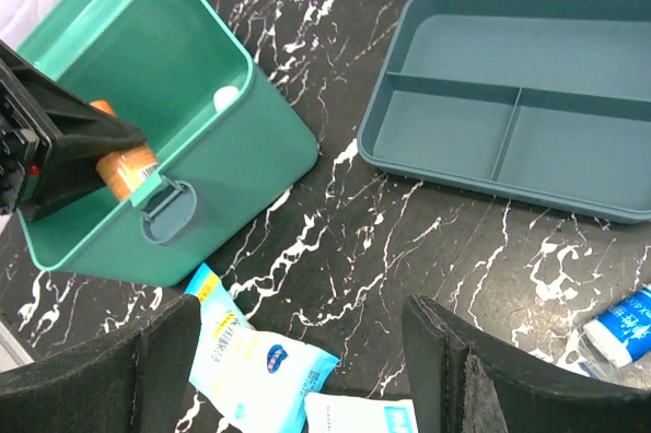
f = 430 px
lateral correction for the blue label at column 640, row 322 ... Right
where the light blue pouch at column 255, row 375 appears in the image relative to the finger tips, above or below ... Below
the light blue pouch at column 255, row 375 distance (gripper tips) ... 20 centimetres
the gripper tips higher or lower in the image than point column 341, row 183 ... Lower
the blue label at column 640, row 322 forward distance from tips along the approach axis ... 4 centimetres
